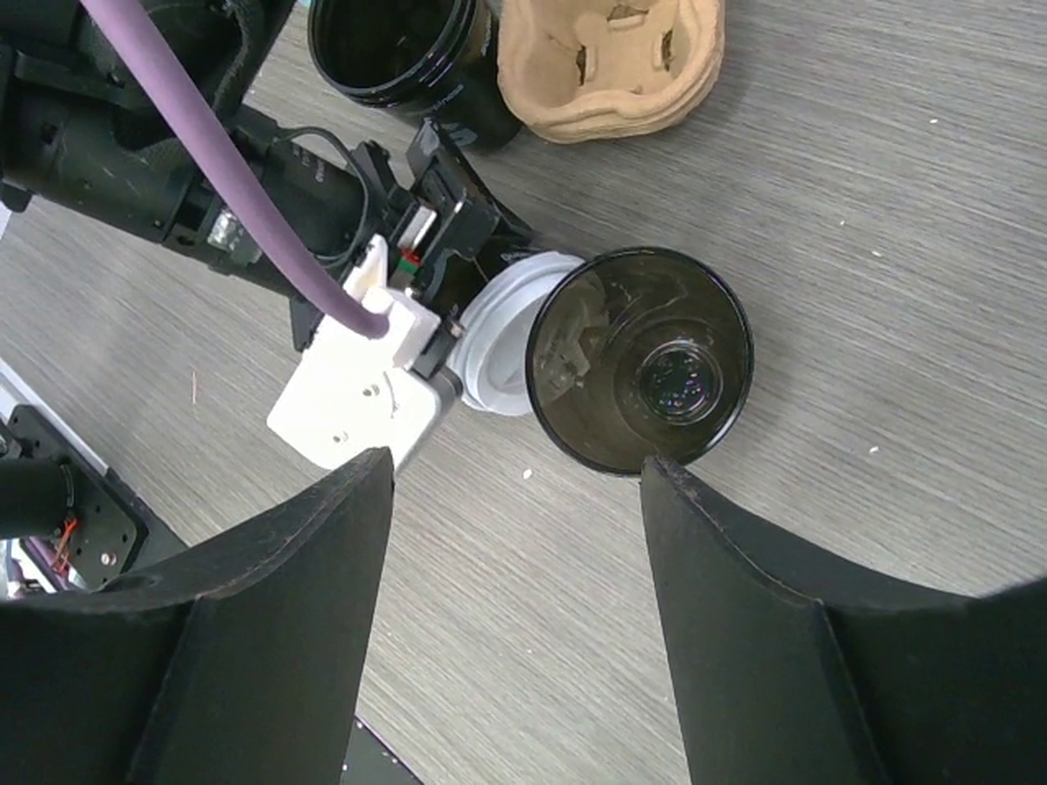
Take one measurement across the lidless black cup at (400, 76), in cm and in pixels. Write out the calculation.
Actual span ≈ 8.4 cm
Edges: (323, 76), (496, 76)
Span in pixels = 496 - 323 = 173 px
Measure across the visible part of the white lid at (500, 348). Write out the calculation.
Actual span ≈ 7.8 cm
Edges: (480, 410), (533, 255)
Span in pixels = √((533 - 480)² + (410 - 255)²) = 164 px
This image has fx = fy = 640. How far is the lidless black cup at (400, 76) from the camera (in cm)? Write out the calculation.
Depth = focal length · actual span / span in pixels = 640 · 8.4 / 173 = 31.1 cm
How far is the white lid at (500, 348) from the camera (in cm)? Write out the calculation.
Depth = focal length · actual span / span in pixels = 640 · 7.8 / 164 = 30.4 cm
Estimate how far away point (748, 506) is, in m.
0.31
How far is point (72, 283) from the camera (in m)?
0.55
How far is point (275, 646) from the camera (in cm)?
8.2
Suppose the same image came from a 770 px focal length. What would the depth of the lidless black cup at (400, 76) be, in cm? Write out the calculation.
Depth = focal length · actual span / span in pixels = 770 · 8.4 / 173 = 37.4 cm
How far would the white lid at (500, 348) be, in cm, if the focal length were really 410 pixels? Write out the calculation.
Depth = focal length · actual span / span in pixels = 410 · 7.8 / 164 = 19.5 cm
